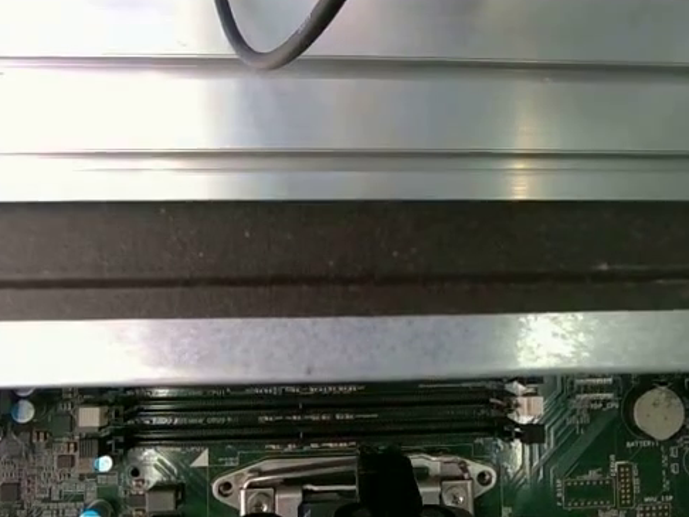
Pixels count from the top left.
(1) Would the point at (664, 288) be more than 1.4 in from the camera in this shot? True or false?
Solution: True
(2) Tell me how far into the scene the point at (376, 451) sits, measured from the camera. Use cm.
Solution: About 20.3 cm
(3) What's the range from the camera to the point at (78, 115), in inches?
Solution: About 9.3 in
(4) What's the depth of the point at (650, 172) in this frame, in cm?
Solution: About 24.7 cm
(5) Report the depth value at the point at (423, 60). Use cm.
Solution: About 24.6 cm
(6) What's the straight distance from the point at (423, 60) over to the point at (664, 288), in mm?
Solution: About 206 mm
